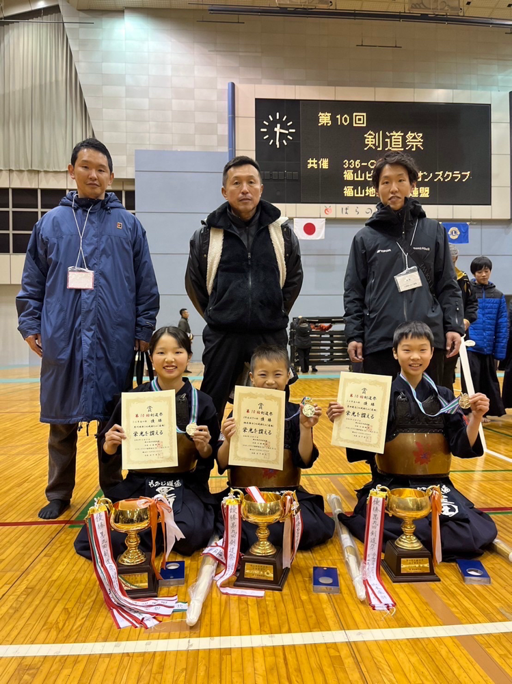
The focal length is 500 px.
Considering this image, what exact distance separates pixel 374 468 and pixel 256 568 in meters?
0.84

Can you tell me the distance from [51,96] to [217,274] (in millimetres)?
12305

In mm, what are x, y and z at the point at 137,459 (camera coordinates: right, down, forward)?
(-482, 476, 2035)

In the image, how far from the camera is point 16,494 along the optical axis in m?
2.95

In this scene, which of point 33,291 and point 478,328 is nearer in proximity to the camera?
point 33,291

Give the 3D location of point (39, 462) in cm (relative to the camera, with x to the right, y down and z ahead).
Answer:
(-160, 89, 371)

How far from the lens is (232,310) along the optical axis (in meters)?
2.34

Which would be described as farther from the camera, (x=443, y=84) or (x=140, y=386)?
(x=443, y=84)

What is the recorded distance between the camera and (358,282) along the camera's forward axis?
265 centimetres

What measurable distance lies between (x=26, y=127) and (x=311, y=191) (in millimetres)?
7290

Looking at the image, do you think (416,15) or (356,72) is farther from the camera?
(356,72)

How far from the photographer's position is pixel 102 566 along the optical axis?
1688 mm

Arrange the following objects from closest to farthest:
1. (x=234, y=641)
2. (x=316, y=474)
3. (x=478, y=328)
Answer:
(x=234, y=641), (x=316, y=474), (x=478, y=328)

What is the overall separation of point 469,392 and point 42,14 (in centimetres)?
1372

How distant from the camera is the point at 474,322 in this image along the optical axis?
498cm

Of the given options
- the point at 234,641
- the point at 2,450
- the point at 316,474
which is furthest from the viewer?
the point at 2,450

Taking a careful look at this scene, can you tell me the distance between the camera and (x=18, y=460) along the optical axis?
377 centimetres

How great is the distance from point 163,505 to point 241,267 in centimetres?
113

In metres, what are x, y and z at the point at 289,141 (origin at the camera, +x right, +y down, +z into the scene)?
(0.70, -4.18, 10.45)

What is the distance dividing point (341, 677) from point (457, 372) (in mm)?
10295

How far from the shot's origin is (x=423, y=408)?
223 cm

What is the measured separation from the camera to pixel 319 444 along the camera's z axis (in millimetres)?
4328

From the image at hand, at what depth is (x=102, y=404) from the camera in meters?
2.40
